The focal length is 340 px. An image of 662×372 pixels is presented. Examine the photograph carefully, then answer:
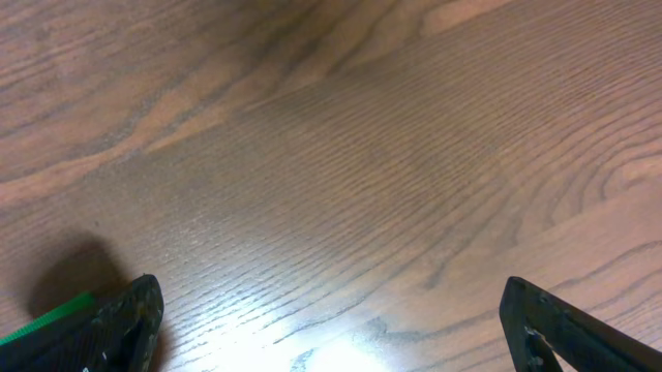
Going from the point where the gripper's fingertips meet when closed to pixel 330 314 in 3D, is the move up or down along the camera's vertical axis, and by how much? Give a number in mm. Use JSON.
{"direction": "down", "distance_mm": 63}

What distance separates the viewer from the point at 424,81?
25.6cm

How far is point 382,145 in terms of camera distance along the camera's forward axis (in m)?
0.253

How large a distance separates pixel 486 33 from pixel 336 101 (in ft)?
0.431

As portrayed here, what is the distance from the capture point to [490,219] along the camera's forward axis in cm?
26.3

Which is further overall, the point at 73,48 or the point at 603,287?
the point at 603,287

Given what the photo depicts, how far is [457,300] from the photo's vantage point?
0.262m

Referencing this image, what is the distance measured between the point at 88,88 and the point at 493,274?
32.9cm

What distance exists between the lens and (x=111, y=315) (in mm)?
72

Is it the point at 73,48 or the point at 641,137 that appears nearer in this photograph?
the point at 73,48

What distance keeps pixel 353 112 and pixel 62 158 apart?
20.6 centimetres

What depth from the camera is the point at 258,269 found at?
24.4cm

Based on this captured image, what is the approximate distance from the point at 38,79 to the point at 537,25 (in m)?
0.370

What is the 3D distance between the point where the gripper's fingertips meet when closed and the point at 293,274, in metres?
0.158

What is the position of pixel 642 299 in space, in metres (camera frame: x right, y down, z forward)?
(0.264, 0.096, 0.279)

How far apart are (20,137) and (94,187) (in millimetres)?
58

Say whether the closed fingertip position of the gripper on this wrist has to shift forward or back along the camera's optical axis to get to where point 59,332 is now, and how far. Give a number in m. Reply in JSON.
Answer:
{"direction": "back", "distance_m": 0.034}

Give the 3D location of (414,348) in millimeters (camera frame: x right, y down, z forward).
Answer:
(67, 127, 259)

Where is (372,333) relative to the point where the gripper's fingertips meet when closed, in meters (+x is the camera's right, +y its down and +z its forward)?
(0.034, 0.078, 0.160)

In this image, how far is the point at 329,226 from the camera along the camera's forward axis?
250 mm

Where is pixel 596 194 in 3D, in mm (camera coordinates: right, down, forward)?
(220, 8, 273)

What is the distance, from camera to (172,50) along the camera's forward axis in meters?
0.235

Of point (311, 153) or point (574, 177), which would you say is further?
point (574, 177)

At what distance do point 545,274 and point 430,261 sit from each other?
9.8 cm

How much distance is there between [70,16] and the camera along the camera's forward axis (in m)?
0.227
